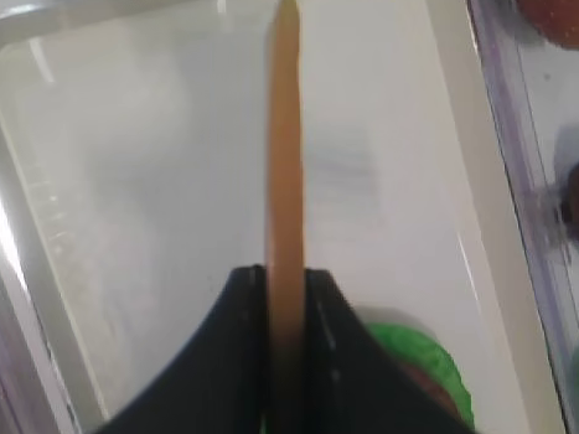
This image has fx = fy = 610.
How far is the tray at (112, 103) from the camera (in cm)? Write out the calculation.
Real size ≈ 26.2 cm
Edges: (33, 301), (509, 192)
Size in the image = √((509 - 33)² + (301 - 192)²) = 488 px
Distance = focal length · real size / size in the image = 610 · 26.2 / 488 = 32.8 cm
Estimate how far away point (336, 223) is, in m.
0.34
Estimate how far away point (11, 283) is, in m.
0.29
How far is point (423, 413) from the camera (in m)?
0.07
